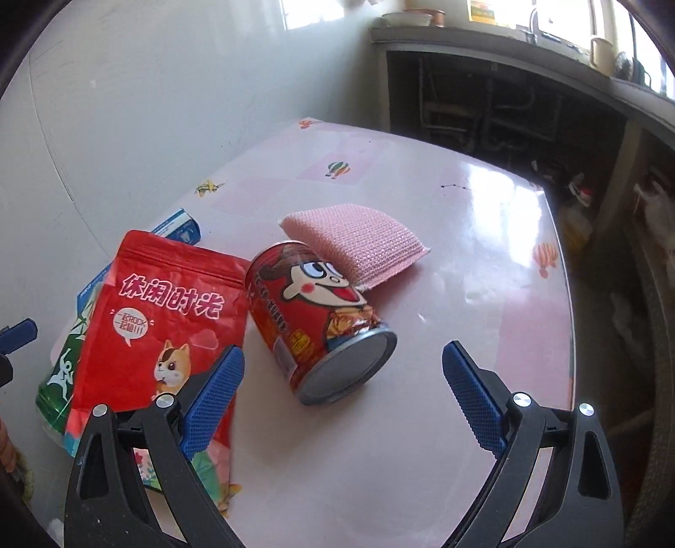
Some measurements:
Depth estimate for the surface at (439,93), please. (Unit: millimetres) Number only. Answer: 1108
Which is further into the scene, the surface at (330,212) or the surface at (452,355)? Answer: surface at (330,212)
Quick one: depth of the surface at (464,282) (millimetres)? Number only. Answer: 206
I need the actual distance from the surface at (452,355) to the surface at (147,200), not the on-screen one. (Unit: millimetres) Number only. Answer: 505
